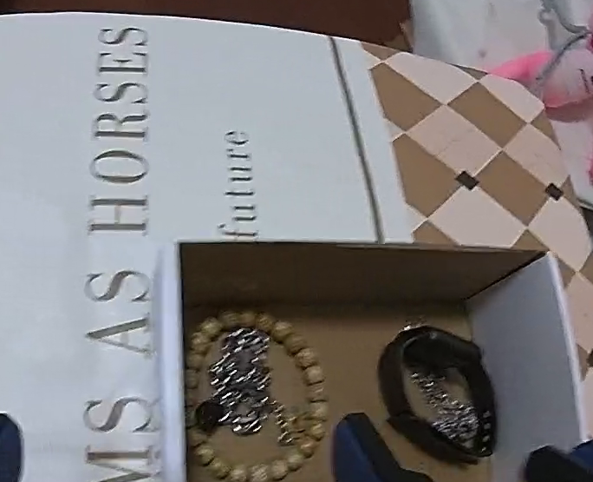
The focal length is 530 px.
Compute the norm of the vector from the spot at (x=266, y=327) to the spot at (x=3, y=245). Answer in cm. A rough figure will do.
It comes to 13 cm.
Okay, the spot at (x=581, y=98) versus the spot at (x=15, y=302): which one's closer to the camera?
That would be the spot at (x=15, y=302).
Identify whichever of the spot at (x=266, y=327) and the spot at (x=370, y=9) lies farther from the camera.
The spot at (x=370, y=9), I'd say.
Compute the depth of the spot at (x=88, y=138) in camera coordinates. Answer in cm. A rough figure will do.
It's roughly 26 cm from the lens.
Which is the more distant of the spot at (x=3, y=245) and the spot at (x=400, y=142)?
The spot at (x=400, y=142) is further.
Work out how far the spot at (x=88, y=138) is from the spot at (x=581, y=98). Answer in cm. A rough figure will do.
About 79 cm apart.
